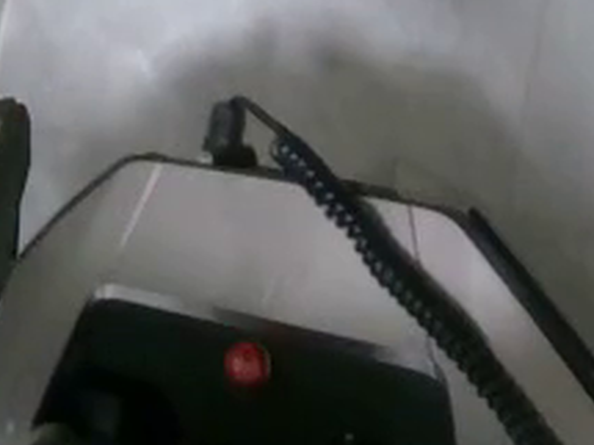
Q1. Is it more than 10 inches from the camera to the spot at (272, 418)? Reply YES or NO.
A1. YES.

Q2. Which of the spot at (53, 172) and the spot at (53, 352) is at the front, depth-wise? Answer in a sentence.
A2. Between the spot at (53, 172) and the spot at (53, 352), the one closer to the camera is the spot at (53, 352).

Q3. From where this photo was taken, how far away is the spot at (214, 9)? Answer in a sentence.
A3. The z-distance from the camera to the spot at (214, 9) is 33.6 inches.

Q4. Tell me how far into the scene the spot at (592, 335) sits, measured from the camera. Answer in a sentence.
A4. The spot at (592, 335) is at a depth of 28.3 inches.

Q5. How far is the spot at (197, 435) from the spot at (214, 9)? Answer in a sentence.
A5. In the real scene, the spot at (197, 435) and the spot at (214, 9) are separated by 16.9 inches, point to point.

